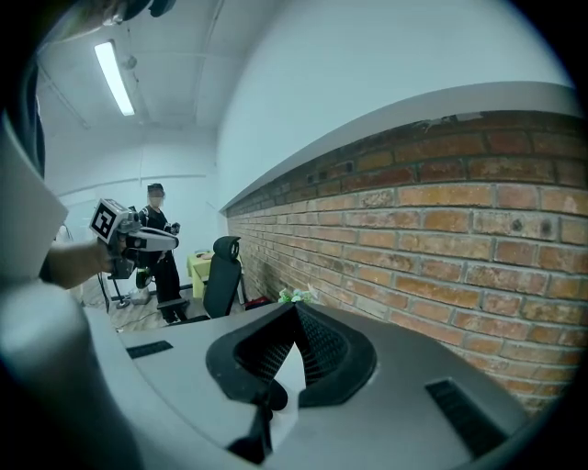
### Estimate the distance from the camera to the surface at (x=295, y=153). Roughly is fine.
About 43 cm.

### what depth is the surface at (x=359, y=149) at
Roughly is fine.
About 38 cm.

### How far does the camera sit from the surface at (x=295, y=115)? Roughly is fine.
About 39 cm.

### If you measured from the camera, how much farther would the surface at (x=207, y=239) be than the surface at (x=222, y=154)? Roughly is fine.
About 72 cm.

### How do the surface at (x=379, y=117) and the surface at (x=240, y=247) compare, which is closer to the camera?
The surface at (x=379, y=117).

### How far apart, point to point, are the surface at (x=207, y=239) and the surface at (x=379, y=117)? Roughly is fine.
About 279 cm.

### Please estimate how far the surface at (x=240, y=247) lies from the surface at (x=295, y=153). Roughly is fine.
About 158 cm.

